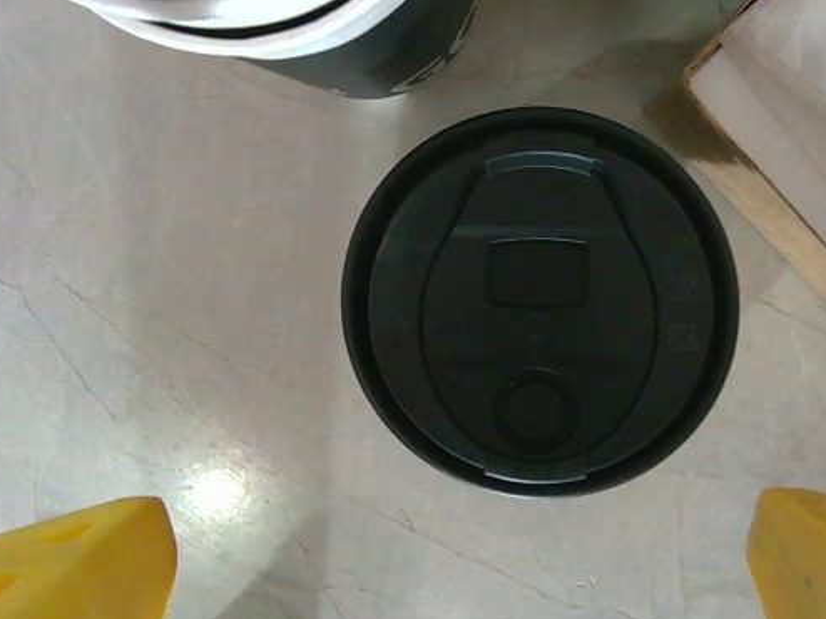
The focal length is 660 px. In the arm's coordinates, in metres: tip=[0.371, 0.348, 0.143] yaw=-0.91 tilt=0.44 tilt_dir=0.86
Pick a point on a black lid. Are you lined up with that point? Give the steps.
Black lid: pixel (540, 290)
Where the gripper would land: (478, 442)
Gap right in the image ≈ 0.014 m
Gap up in the image ≈ 0.032 m
Image right, in the arm's axes = (cos(yaw), sin(yaw)) = (cos(-0.91), sin(-0.91)) = (0.614, -0.790)
Image up, in the arm's axes = (-sin(yaw), cos(yaw)) = (0.790, 0.614)
Move = gap right × image right + gap up × image up = 0.014 × (0.614, -0.790) + 0.032 × (0.790, 0.614) = (0.034, 0.009) m
New position = tip + move = (0.371, 0.348) + (0.034, 0.009) = (0.405, 0.357) m
Distance to move = √(0.034² + 0.009²) = 0.035 m
Lined up (within 0.02 m)? 0.035 ≥ 0.02, so no
